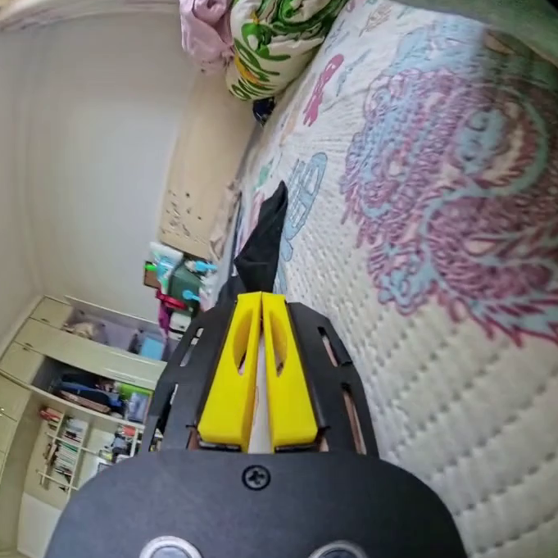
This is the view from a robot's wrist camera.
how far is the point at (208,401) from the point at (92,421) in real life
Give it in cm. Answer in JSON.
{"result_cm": 383}
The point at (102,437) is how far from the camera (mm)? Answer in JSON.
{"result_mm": 2224}
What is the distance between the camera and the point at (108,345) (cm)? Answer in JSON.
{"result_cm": 304}
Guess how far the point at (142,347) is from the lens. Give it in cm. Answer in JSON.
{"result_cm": 313}
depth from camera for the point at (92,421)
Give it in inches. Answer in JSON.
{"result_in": 85}
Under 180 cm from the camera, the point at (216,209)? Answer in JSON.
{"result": false}
